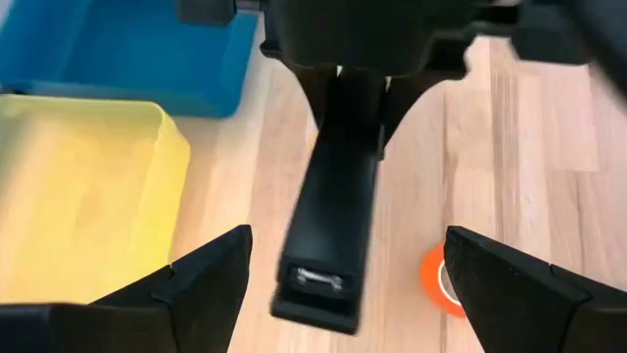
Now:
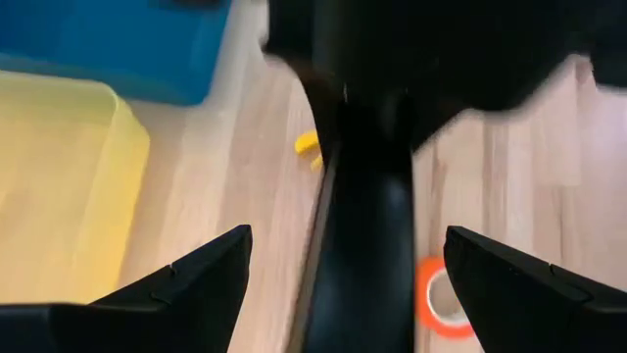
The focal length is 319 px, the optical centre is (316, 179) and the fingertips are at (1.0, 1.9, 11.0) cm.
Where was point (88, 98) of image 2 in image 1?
[139, 116]
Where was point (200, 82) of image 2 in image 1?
[230, 96]
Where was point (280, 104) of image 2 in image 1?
[300, 110]
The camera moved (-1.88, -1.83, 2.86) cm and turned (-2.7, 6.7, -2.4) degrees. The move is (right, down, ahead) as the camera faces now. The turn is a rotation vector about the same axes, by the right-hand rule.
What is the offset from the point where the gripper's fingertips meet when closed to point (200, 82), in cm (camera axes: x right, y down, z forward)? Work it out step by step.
Match in image 1: (230, 96)
Lens distortion: small
Corrected for the turn = (230, 96) rotated by (2.7, -6.7, 2.4) degrees = (191, 72)
Disparity in y = 72 − 82 = -10 px
Pixels from centre = 72 − 179 = -107 px
Depth = (focal length × move down − pixels from centre × move ahead) ÷ disparity = (319 × (-1.83) − (-107) × 2.86) ÷ (-10) = (-583.77 − (-306.02)) ÷ (-10) = -277.75 ÷ (-10) = 27.8 cm
Right of the camera = (x − centre x) × depth ÷ focal length = (200 − 316) × 27.8 ÷ 319 = -10.1 cm
Down from the camera = (y − centre y) × depth ÷ focal length = (82 − 179) × 27.8 ÷ 319 = -8.5 cm
From the fingertips = (right, down, depth) − fingertips = (-10.1, -8.5, 27.8) − (1.0, 1.9, 11.0) = (-11.1, -10.4, 16.8) cm
Between the fingers? no
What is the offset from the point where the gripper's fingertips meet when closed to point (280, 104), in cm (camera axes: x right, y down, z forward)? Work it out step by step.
Match in image 1: (300, 110)
Lens distortion: small
Corrected for the turn = (300, 110) rotated by (2.7, -6.7, 2.4) degrees = (265, 92)
Disparity in x = 265 − 280 = -15 px
Pixels from centre = 265 − 316 = -51 px
Depth = (focal length × move right − pixels from centre × move ahead) ÷ disparity = (319 × (-1.88) − (-51) × 2.86) ÷ (-15) = (-599.72 − (-145.86)) ÷ (-15) = -453.86 ÷ (-15) = 30.3 cm
Right of the camera = (x − centre x) × depth ÷ focal length = (280 − 316) × 30.3 ÷ 319 = -3.4 cm
Down from the camera = (y − centre y) × depth ÷ focal length = (104 − 179) × 30.3 ÷ 319 = -7.1 cm
From the fingertips = (right, down, depth) − fingertips = (-3.4, -7.1, 30.3) − (1.0, 1.9, 11.0) = (-4.4, -9.0, 19.3) cm
Between the fingers? no
